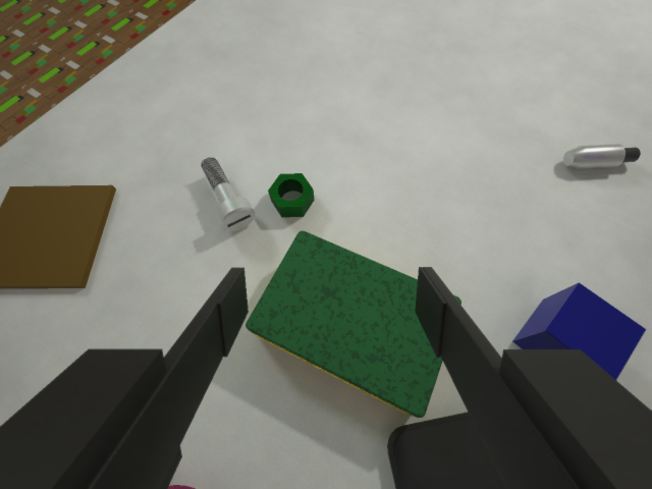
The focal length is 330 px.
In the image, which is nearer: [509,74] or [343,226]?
[343,226]

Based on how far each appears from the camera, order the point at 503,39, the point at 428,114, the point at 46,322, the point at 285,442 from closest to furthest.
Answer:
1. the point at 285,442
2. the point at 46,322
3. the point at 428,114
4. the point at 503,39

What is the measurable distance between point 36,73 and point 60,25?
0.287 meters

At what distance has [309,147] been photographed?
24.8 cm

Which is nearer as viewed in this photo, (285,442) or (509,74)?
(285,442)

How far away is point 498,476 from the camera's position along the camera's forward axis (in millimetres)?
61

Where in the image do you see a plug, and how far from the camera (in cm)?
[600, 156], 22.0 cm

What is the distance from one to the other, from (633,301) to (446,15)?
0.906ft

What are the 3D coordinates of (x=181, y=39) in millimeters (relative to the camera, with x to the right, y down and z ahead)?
(-131, -186, 303)

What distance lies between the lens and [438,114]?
25.8cm

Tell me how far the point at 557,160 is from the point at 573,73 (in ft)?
0.308

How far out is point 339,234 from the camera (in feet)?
0.713

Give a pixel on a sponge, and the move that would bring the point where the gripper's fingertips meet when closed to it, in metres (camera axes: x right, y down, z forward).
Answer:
(349, 322), offset (0.010, 0.024, 0.055)

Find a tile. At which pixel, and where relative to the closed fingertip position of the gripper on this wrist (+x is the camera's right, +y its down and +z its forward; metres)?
[51,234], offset (-0.181, -0.022, 0.105)

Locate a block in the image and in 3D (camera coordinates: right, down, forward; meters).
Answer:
(583, 328), at (0.120, 0.039, 0.156)

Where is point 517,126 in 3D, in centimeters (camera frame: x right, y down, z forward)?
(14.3, -8.8, 25.0)

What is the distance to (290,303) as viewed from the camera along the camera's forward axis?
0.172m

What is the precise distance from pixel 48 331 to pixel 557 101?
1.264 ft

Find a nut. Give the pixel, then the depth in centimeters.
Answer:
[287, 186], 22.7 centimeters

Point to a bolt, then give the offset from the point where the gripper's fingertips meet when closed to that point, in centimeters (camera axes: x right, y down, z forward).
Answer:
(231, 206), offset (-5.9, -3.8, 8.9)

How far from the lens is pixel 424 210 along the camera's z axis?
0.223m

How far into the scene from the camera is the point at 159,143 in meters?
0.253

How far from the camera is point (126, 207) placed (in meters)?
0.230
